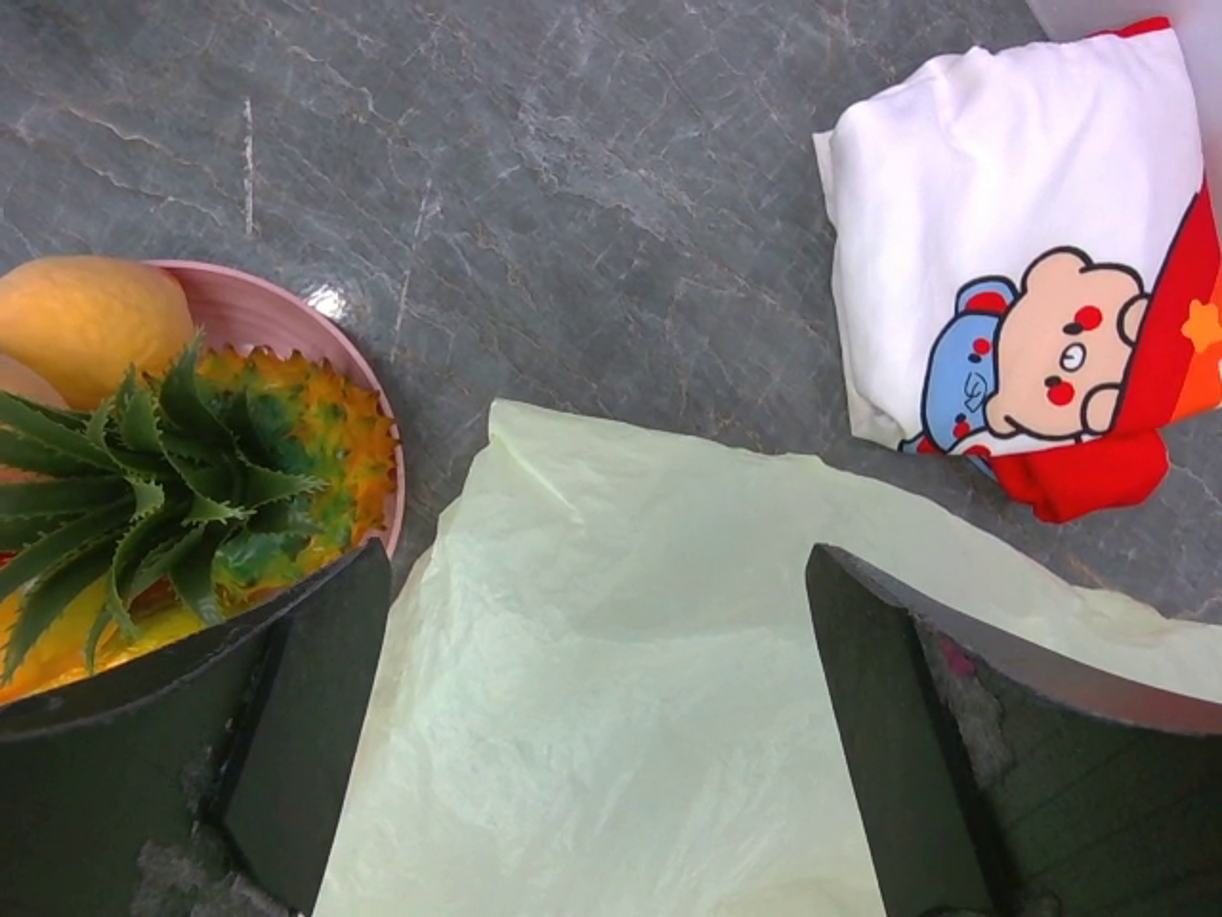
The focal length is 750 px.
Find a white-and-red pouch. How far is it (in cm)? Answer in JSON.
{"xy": [991, 249], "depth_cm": 37.2}
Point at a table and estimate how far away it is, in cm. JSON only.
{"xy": [573, 172], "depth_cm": 38.0}
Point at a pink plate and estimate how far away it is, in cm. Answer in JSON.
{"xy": [321, 325], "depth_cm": 33.9}
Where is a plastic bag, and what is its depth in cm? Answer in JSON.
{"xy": [631, 688], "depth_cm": 22.6}
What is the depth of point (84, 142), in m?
0.347
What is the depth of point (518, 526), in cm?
23.6
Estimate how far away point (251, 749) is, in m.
0.092
